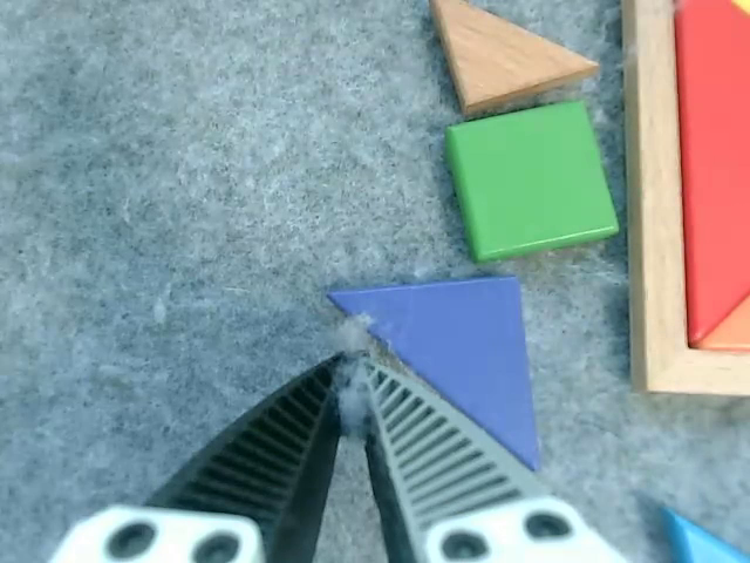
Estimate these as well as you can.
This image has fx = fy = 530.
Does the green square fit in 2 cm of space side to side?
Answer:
no
